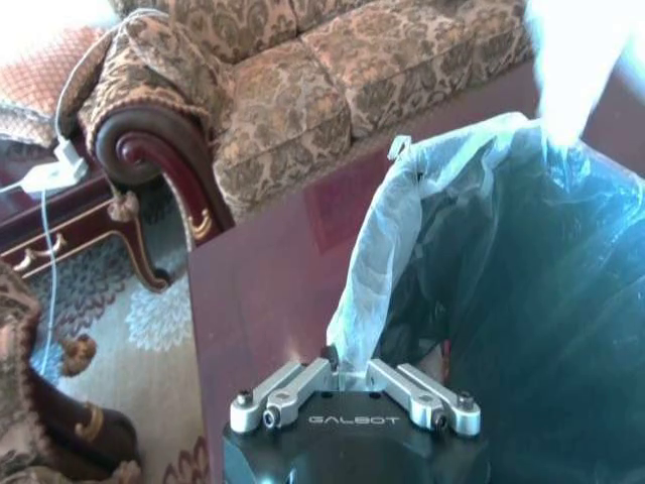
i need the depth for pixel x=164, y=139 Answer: 1.1 m
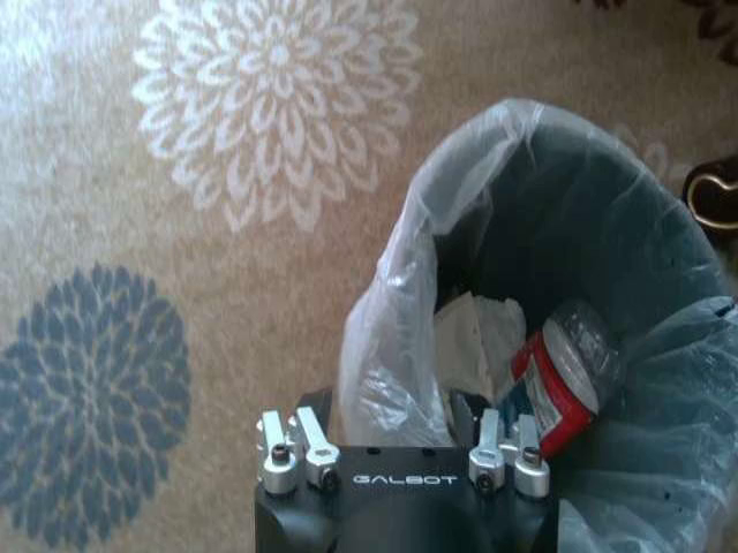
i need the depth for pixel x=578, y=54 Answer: 0.6 m
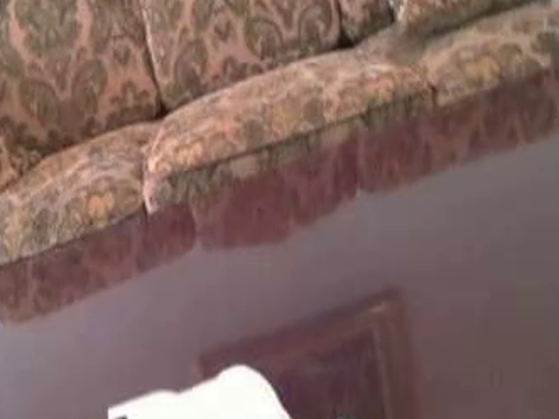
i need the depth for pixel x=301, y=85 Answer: 1.2 m
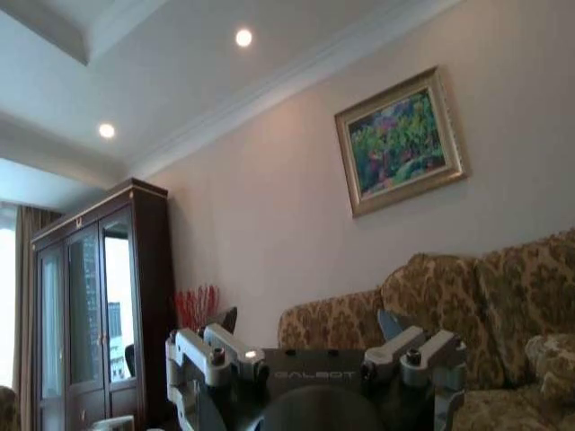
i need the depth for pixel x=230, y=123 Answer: 2.8 m
